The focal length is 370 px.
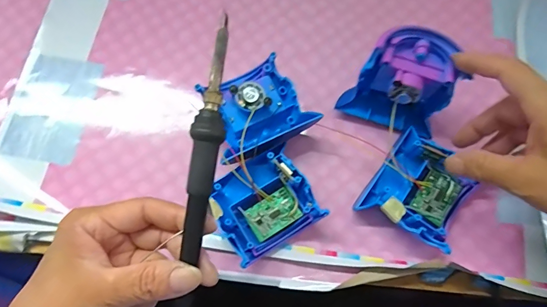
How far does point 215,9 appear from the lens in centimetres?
40.8

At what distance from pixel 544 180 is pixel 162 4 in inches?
15.08

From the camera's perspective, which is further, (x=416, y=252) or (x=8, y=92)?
(x=8, y=92)

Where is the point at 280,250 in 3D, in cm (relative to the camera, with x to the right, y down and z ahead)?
(0.6, 8.4, 32.4)

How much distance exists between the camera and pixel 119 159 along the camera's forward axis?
1.153ft

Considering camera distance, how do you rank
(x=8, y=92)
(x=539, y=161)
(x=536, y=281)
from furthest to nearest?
(x=8, y=92) → (x=536, y=281) → (x=539, y=161)

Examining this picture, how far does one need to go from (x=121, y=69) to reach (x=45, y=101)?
0.077 metres

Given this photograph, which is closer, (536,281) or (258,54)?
(536,281)

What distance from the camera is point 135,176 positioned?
34.5cm

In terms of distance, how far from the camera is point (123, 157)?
352mm

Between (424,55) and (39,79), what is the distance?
362mm

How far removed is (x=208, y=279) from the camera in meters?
0.238

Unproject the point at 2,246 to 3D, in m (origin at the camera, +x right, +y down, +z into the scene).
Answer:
(-0.241, 0.083, 0.332)

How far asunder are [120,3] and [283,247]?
0.313 m

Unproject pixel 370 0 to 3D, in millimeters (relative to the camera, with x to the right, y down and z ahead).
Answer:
(108, -170, 414)

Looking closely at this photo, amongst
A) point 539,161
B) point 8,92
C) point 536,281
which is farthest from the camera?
point 8,92

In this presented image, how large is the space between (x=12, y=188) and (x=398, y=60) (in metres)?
0.354

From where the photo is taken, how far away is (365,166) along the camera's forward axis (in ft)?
1.155

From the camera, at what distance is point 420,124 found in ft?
1.161

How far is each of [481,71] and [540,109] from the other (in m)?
0.054

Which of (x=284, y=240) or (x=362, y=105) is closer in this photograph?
(x=284, y=240)

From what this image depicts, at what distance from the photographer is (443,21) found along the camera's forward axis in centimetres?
40.1

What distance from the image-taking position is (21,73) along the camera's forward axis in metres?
0.371
